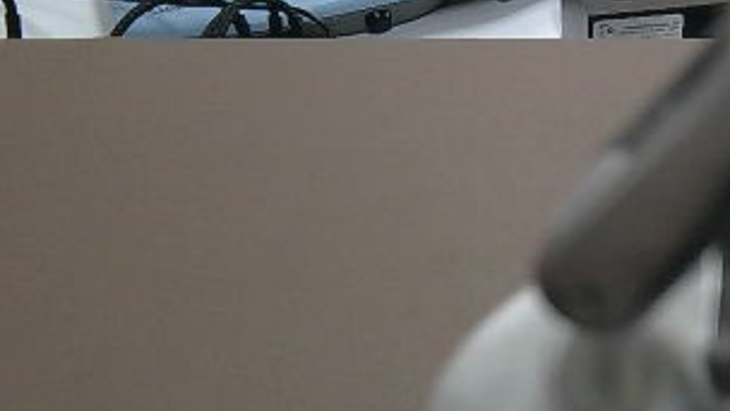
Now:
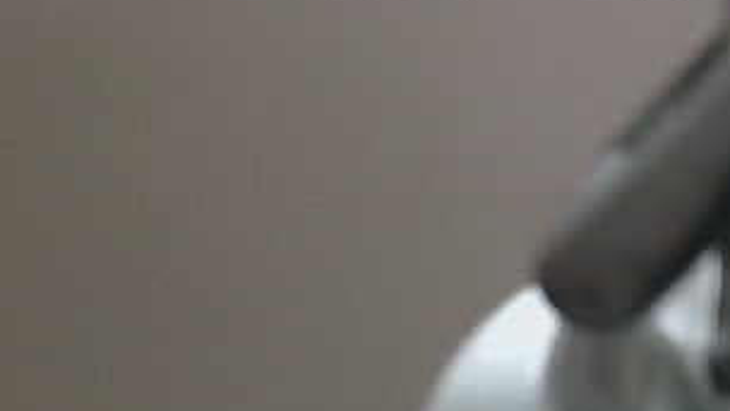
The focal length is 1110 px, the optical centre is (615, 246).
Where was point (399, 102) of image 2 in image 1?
[290, 162]
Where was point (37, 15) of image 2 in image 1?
out of view
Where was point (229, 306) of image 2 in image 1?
[103, 390]
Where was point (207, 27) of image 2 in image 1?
[99, 87]
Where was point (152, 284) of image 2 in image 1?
[26, 369]
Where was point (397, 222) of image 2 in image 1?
[279, 293]
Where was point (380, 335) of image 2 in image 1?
out of view
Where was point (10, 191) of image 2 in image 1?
out of view
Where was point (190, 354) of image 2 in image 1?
out of view
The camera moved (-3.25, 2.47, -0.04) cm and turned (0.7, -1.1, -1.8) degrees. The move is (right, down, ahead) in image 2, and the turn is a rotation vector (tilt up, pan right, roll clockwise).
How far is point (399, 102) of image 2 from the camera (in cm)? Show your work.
Match in image 1: (290, 162)
Lens distortion: small
Without the rotation = (290, 162) rotated by (-0.7, 1.1, 1.8) degrees = (316, 166)
Shift in x = 316 - 399 = -83 px
Pixels from centre = 316 - 615 = -299 px
Depth = (focal length × move right - pixels from centre × move ahead) / shift = (1110 × (-3.25) - (-299) × (-0.04)) / (-83) = (-3607.5 - 11.96) / (-83) = -3619.46 / (-83) = 43.6 cm
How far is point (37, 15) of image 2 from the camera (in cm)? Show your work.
Match in image 1: out of view, so can't triangulate
Depth ≈ 47.0 cm
